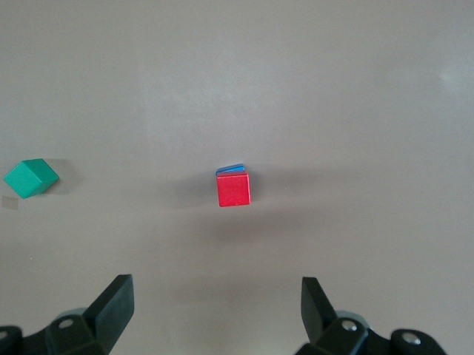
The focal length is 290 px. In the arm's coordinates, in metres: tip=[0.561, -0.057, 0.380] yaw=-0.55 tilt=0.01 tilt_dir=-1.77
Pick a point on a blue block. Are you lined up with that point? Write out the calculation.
Blue block: pixel (235, 168)
Spot straight below the gripper: (229, 193)
Gap right in the image ≈ 0.011 m
Gap up in the image ≈ 0.035 m
Image right, in the arm's axes = (cos(yaw), sin(yaw)) = (cos(-0.55), sin(-0.55)) = (0.853, -0.523)
Image up, in the arm's axes = (-sin(yaw), cos(yaw)) = (0.523, 0.853)
Move = gap right × image right + gap up × image up = 0.011 × (0.853, -0.523) + 0.035 × (0.523, 0.853) = (0.028, 0.024) m
Goal = tip + move = (0.561, -0.057) + (0.028, 0.024) = (0.589, -0.033) m
Distance to move = √(0.028² + 0.024²) = 0.037 m
Lined up (within 0.02 m)? 0.037 ≥ 0.02, so no
